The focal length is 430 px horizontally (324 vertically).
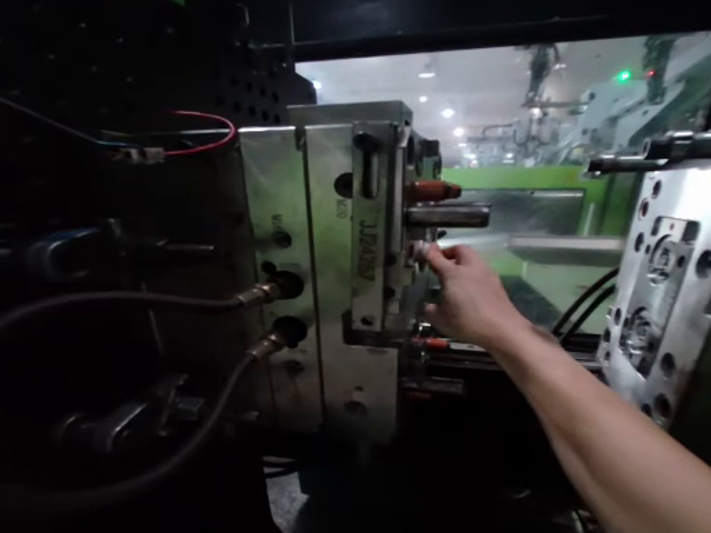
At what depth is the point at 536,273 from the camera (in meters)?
1.55

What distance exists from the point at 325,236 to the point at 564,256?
1059 millimetres

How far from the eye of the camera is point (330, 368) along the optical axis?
1.217 feet

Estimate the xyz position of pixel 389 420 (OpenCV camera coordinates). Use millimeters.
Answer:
(30, 182, 365)

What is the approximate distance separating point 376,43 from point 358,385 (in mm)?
1002

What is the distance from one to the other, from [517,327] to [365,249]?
0.14 m

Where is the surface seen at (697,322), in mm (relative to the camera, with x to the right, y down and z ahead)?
(242, 52, 294)

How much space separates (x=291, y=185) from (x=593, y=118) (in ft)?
11.38

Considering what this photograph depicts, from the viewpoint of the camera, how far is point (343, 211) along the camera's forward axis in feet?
1.06

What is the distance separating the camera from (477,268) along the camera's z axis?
0.37 metres

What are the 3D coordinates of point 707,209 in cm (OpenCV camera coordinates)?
(25.1, -5.3, 31.2)

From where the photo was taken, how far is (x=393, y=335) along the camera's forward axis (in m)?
0.37

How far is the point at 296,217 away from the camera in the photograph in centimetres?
33.7

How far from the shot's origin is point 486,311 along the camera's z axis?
0.33 meters

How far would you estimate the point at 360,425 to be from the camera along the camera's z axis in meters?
0.39

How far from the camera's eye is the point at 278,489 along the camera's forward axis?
170.5 cm
